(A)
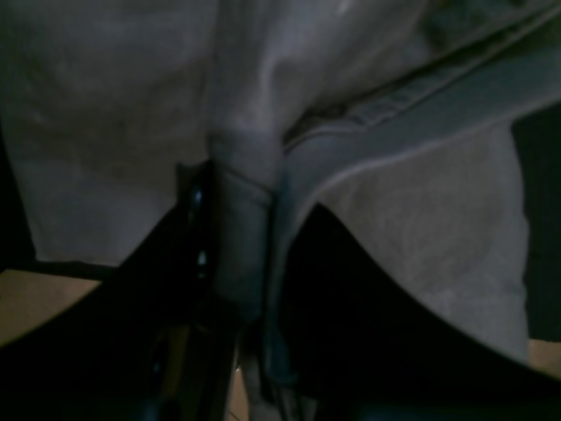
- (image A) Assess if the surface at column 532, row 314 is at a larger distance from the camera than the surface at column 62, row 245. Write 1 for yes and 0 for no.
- 1
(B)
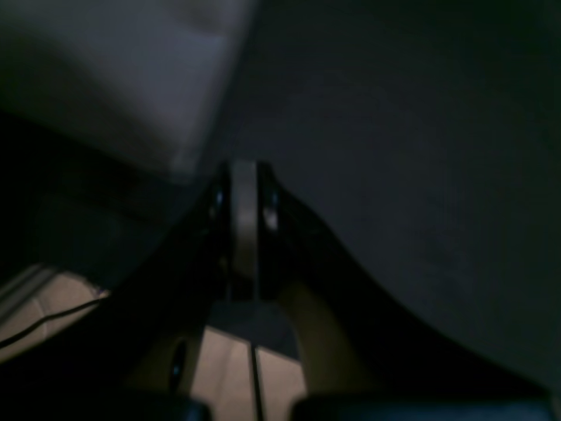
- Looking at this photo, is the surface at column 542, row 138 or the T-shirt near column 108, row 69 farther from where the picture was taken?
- The surface at column 542, row 138
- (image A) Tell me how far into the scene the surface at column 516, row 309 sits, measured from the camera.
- 7.7 inches
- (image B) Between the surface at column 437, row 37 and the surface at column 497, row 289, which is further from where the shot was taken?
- The surface at column 497, row 289
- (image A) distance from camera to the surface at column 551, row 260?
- 7.7 inches
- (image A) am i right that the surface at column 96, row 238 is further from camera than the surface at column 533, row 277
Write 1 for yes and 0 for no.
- 0
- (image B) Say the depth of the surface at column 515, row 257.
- 8.7 inches
